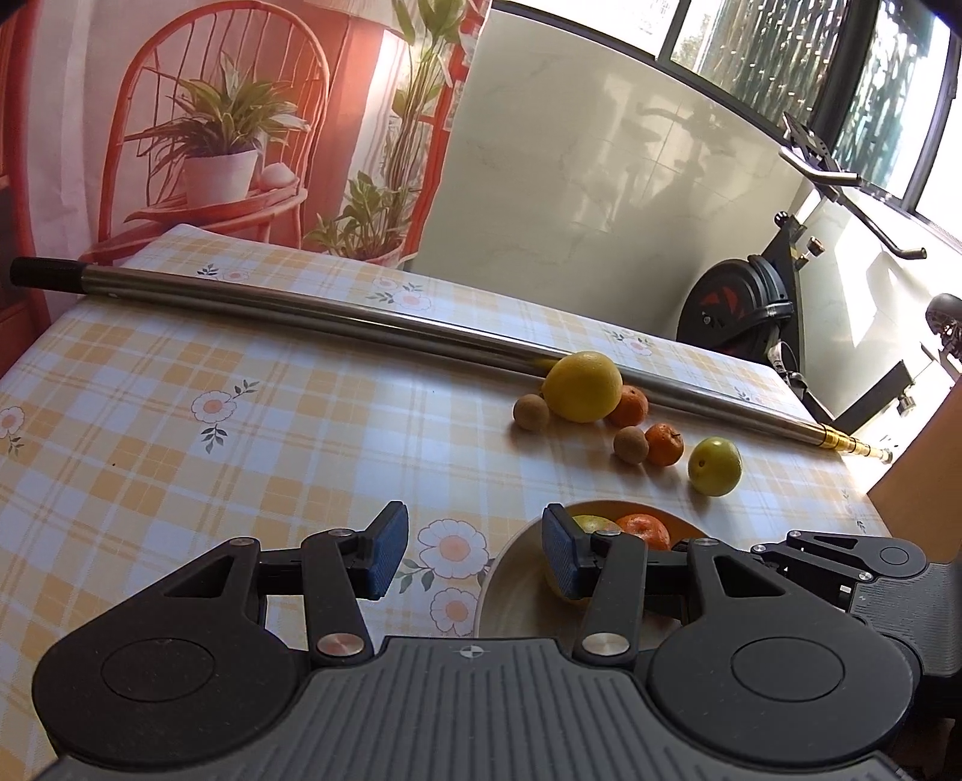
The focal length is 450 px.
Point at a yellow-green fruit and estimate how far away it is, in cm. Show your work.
Location: (582, 386)
Edges: (545, 400), (619, 375)
Apparent size = √((619 - 545)² + (400 - 375)²) = 78 px
Physical size ≈ 6.2 cm
Distance = focal length × physical size / apparent size = 450 × 6.2 / 78 = 35.8 cm
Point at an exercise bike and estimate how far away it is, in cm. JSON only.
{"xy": [743, 310], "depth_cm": 114.9}
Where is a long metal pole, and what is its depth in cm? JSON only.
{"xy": [409, 331], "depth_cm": 35.4}
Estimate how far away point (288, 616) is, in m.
0.182
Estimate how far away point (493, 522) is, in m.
0.262
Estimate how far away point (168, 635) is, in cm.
5.3
